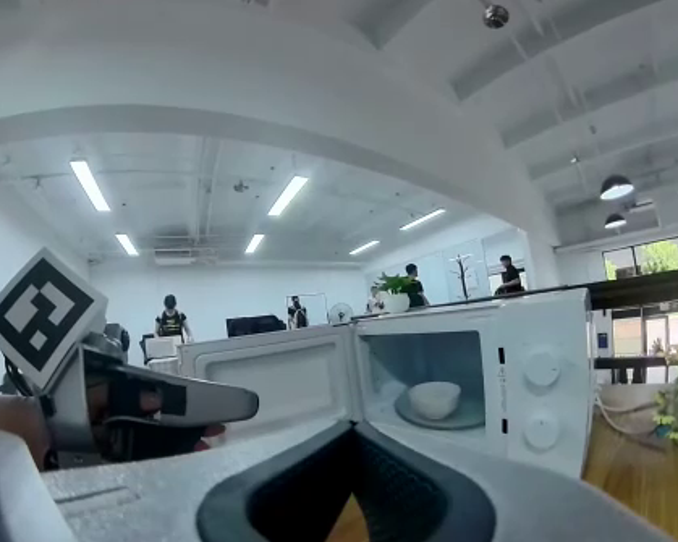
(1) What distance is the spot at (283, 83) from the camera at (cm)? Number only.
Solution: 144.2
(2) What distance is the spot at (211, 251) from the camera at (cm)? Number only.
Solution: 524.1
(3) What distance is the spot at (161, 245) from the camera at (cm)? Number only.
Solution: 476.2
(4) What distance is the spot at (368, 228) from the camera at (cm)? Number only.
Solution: 565.9
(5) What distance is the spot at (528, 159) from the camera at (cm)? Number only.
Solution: 353.4
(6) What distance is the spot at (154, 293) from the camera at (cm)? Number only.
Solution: 467.4
